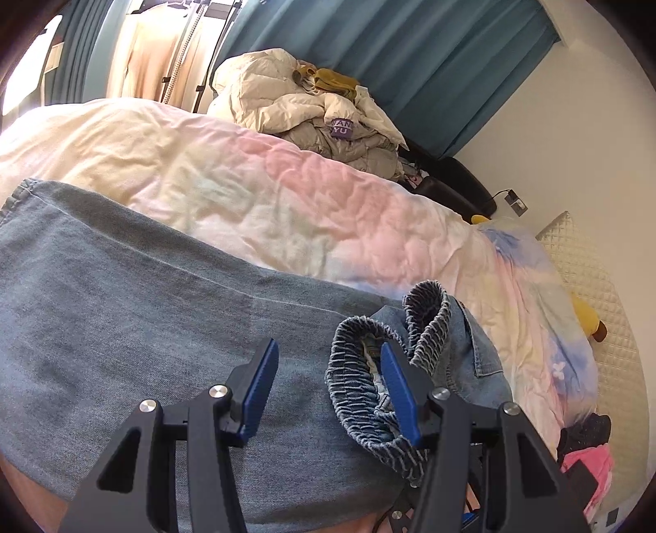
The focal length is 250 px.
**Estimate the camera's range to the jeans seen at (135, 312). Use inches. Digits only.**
5.6

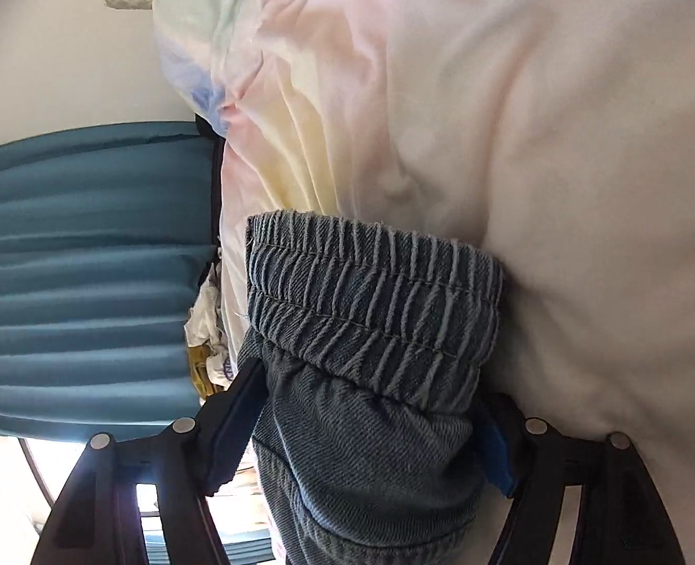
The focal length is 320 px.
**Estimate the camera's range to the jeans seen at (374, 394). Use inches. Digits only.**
3.3

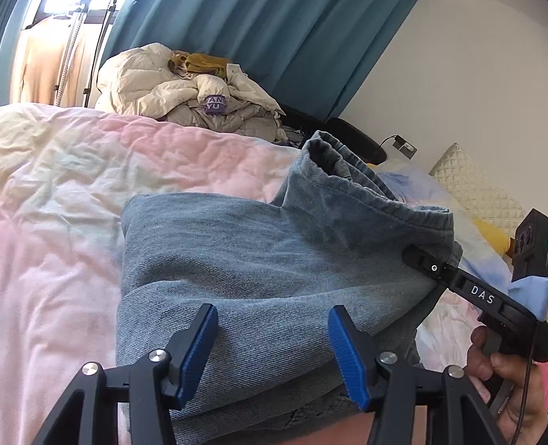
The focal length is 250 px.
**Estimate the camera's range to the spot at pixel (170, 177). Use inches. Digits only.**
13.8

